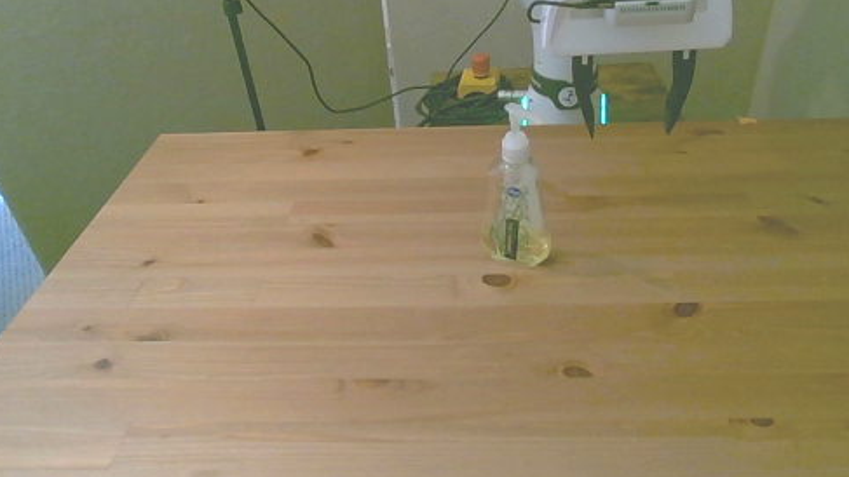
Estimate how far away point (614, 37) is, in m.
0.710
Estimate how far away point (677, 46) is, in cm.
71.4
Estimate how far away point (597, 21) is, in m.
0.703
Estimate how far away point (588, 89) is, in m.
0.742
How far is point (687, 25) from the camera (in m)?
0.704
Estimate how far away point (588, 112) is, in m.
0.754
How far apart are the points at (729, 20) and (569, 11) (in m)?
0.164
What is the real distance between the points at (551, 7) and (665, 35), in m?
0.123
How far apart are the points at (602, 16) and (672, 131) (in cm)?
15.6
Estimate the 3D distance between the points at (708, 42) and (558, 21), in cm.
15.8
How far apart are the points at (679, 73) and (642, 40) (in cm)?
5.9
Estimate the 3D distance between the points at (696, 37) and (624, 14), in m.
0.079
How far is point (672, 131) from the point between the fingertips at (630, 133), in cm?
4.5
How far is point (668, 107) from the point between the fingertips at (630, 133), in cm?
5.0
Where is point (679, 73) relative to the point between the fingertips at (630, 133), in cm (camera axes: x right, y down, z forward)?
4.2, -6.1, -4.2
